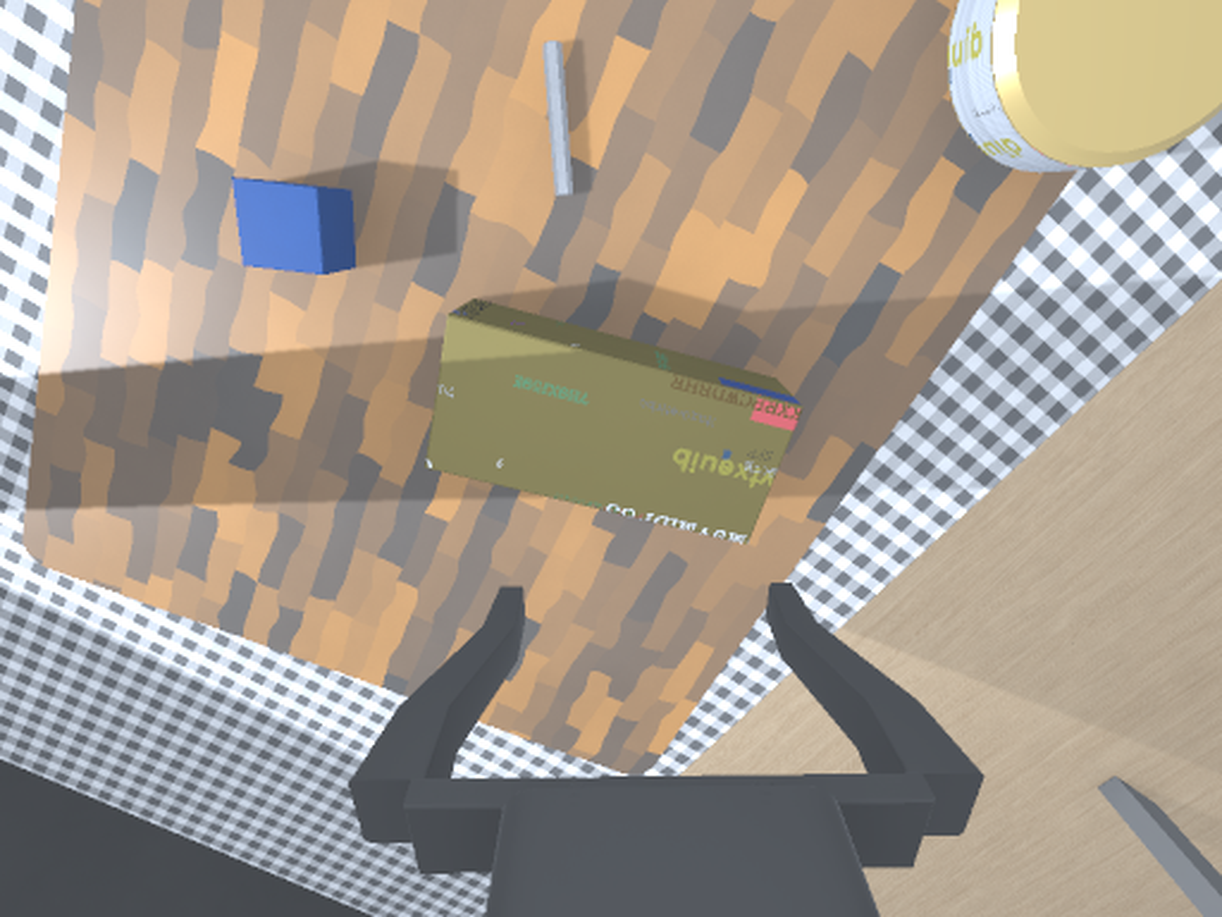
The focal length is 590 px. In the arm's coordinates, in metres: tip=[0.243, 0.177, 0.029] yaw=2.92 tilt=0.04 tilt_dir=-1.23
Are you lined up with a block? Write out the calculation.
Block: at (294, 225)
Spot straight below the gripper: (639, 510)
Gap right in the picture ≈ -0.119 m
Gap up in the picture ≈ 0.103 m
Picture right, in the arm's axes = (cos(yaw), sin(yaw)) = (cos(2.92), sin(2.92)) = (-0.976, 0.220)
Picture up, in the arm's axes = (-sin(yaw), cos(yaw)) = (-0.220, -0.976)
Move = gap right · picture right + gap up · picture up = -0.119 · (-0.976, 0.220) + 0.103 · (-0.220, -0.976) = (0.093, -0.127) m
New position = tip + move = (0.243, 0.177) + (0.093, -0.127) = (0.336, 0.050) m
Distance to move = √(0.093² + (-0.127)²) = 0.157 m
Lined up (within 0.02 m)? 0.157 ≥ 0.02, so no
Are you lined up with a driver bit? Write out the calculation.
Driver bit: at (557, 118)
Spot straight below the gripper: (639, 510)
Gap right in the picture ≈ -0.030 m
Gap up in the picture ≈ 0.137 m
Picture right, in the arm's axes = (cos(yaw), sin(yaw)) = (cos(2.92), sin(2.92)) = (-0.976, 0.220)
Picture up, in the arm's axes = (-sin(yaw), cos(yaw)) = (-0.220, -0.976)
Move = gap right · picture right + gap up · picture up = -0.030 · (-0.976, 0.220) + 0.137 · (-0.220, -0.976) = (-0.001, -0.140) m
New position = tip + move = (0.243, 0.177) + (-0.001, -0.140) = (0.242, 0.037) m
Distance to move = √((-0.001)² + (-0.140)²) = 0.140 m
Lined up (within 0.02 m)? 0.140 ≥ 0.02, so no
